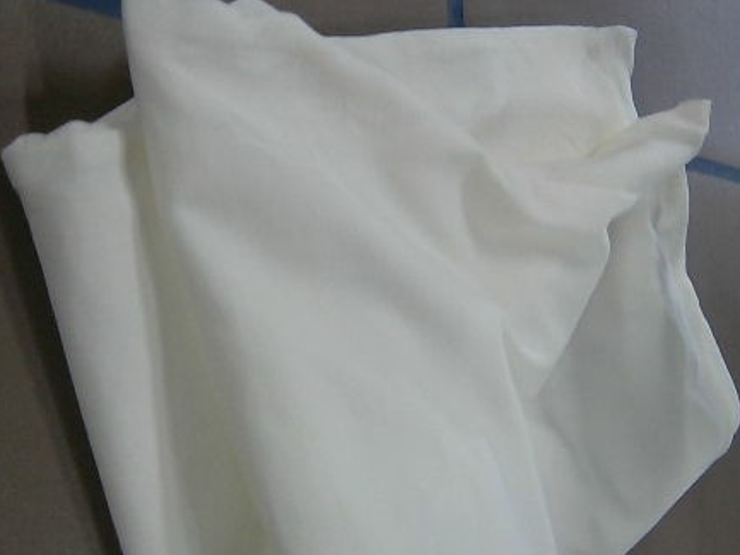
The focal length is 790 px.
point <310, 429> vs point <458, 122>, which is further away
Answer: Point <458, 122>
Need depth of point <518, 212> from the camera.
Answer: Around 0.288 m
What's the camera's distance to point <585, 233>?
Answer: Around 0.310 m
